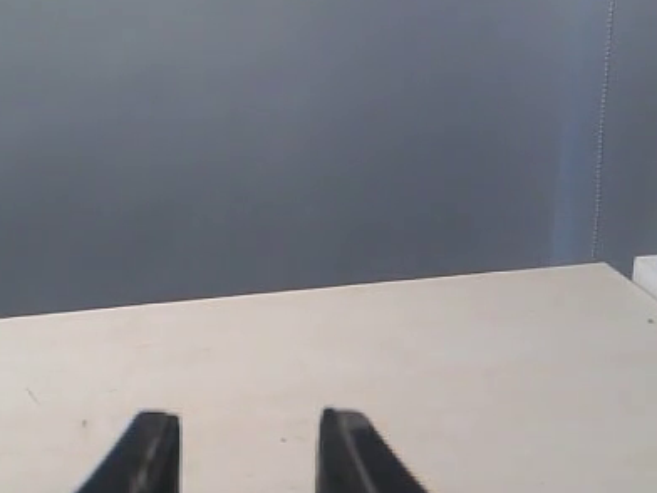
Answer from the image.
How far apart are the spot at pixel <428, 181> and the spot at pixel <619, 242> in real space, point to point? (Unit: m)
0.227
Depth comparison between the spot at pixel <104, 352> and the spot at pixel <369, 12>: which is farther?
spot at pixel <369, 12>
What's the distance from my viewpoint to the spot at pixel <295, 379>? (Unit: m)
0.564
Estimate, in the real 3D scene, the distance from the spot at pixel <158, 480> to the spot at pixel <295, 379>. (Unit: m)
0.476
Say how far the spot at pixel <369, 12> is from the spot at pixel <47, 197>. (Unit: m)
0.395
